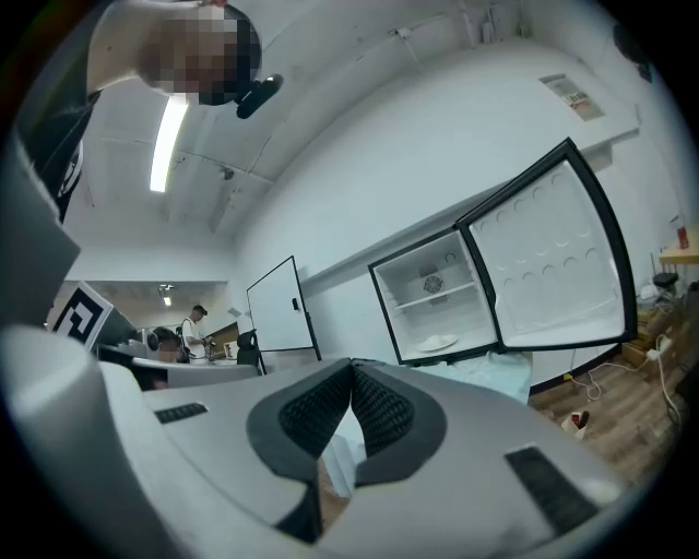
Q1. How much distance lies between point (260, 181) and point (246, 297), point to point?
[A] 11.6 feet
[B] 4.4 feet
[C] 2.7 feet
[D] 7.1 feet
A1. D

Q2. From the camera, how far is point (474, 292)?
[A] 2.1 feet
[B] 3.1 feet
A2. A

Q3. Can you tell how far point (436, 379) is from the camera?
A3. 0.2 feet

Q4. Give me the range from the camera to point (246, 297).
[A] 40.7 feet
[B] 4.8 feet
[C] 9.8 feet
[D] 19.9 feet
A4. C

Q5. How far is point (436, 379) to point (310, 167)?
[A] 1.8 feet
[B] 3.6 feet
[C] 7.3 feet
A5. C

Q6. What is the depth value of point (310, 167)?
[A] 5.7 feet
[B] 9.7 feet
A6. A

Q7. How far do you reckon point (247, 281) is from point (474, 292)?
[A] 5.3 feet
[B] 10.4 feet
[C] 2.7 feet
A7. B

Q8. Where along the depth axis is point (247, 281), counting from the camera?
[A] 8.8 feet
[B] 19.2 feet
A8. A

